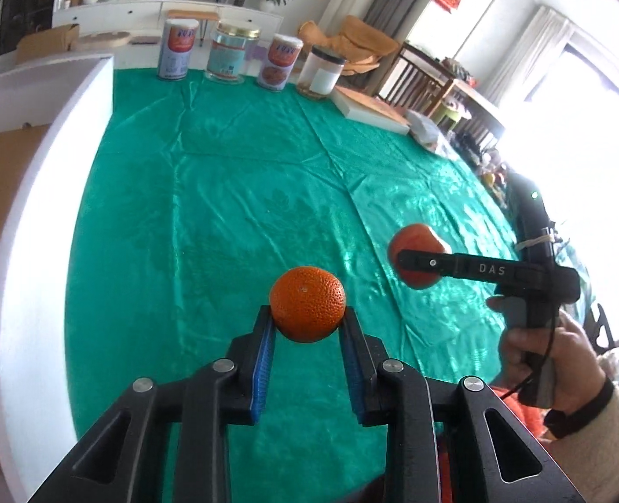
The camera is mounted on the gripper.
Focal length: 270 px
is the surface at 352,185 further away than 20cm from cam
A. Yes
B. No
A. Yes
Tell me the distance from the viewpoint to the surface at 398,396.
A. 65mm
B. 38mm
A. 65mm
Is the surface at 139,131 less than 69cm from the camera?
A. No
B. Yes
B. Yes
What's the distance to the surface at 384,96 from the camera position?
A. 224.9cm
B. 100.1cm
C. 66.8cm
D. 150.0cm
A. 224.9cm
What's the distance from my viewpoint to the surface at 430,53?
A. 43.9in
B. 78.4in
B. 78.4in
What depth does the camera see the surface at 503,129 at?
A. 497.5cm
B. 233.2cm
B. 233.2cm
